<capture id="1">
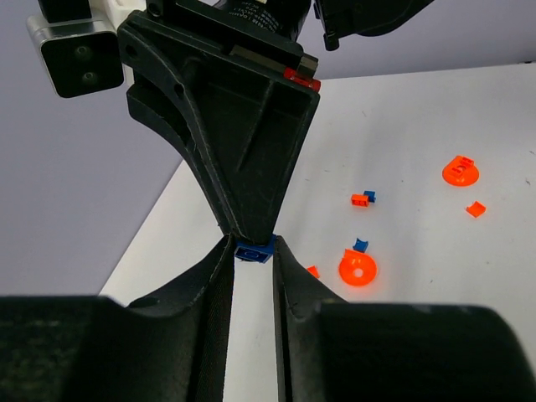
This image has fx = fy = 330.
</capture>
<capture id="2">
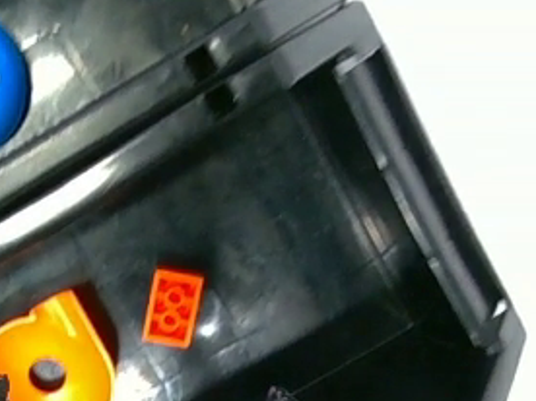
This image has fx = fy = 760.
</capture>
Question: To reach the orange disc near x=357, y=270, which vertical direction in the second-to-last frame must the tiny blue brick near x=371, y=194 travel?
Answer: Down.

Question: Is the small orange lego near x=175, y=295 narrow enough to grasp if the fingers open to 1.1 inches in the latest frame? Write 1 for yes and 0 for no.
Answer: 1

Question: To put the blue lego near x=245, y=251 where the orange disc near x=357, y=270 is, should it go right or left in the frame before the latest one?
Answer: Right.

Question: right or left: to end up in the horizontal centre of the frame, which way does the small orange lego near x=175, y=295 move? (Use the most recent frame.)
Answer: Right.

